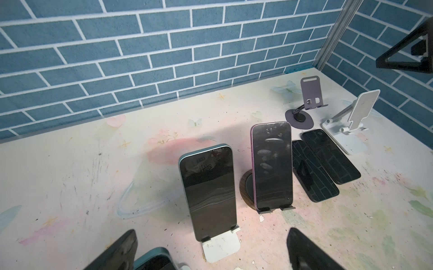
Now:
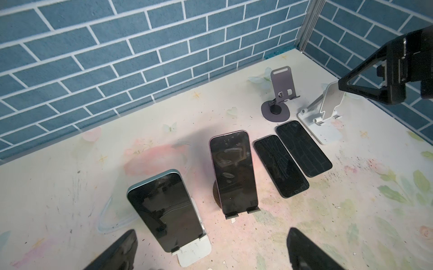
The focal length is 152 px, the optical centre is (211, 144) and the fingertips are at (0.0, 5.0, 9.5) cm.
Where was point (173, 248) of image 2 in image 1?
[204, 238]
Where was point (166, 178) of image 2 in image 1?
[220, 151]
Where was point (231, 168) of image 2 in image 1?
[270, 159]
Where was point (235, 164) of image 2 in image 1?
[274, 156]
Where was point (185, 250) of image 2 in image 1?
[211, 244]
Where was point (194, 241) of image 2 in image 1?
[223, 235]
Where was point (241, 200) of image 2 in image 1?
[276, 195]
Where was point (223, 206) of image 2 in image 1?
[258, 199]
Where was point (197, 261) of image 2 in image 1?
[224, 258]
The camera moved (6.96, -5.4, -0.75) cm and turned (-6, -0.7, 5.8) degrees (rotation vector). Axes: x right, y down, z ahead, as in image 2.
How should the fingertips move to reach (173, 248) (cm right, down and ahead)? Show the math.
In image 1: (204, 238)
Lens distortion: small
Corrected for the turn = (204, 238) rotated by (6, 0.7, -5.8) degrees = (214, 217)
Shift in x = 214 - 173 = 41 px
Pixels from centre = 214 - 211 = 3 px
Depth = (focal length * move right - pixels from centre * move ahead) / shift = (152 * 6.96 - 3 * (-0.75)) / 41 = (1057.92 - (-2.25)) / 41 = 1060.17 / 41 = 25.9 cm
Right of the camera ~ -6.5 cm
Down from the camera ~ 16.6 cm
Offset = (right, down, depth) - fingertips = (-6.5, 16.6, 25.9) - (0.0, 5.0, 9.5) = (-6.5, 11.6, 16.4) cm
Would the fingertips close on that exact spot? no
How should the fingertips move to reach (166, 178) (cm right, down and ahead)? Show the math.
In image 1: (220, 151)
Lens distortion: small
Corrected for the turn = (220, 151) rotated by (6, 0.7, -5.8) degrees = (222, 134)
Shift in x = 222 - 166 = 56 px
Pixels from centre = 222 - 211 = 11 px
Depth = (focal length * move right - pixels from centre * move ahead) / shift = (152 * 6.96 - 11 * (-0.75)) / 56 = (1057.92 - (-8.25)) / 56 = 1066.17 / 56 = 19.0 cm
Right of the camera ~ -5.6 cm
Down from the camera ~ 4.0 cm
Offset = (right, down, depth) - fingertips = (-5.6, 4.0, 19.0) - (0.0, 5.0, 9.5) = (-5.6, -1.0, 9.5) cm
Would the fingertips close on that exact spot? no
